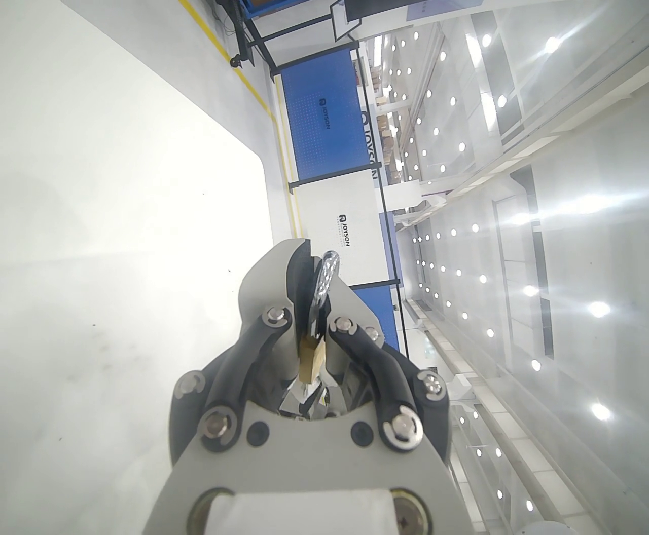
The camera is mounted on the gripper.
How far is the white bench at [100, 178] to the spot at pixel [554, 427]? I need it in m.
about 5.95 m

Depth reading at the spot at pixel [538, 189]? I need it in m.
about 3.53 m

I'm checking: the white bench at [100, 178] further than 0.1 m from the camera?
yep

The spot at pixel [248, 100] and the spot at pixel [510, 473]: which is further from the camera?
the spot at pixel [510, 473]

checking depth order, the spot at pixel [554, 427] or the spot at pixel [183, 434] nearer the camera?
the spot at pixel [183, 434]

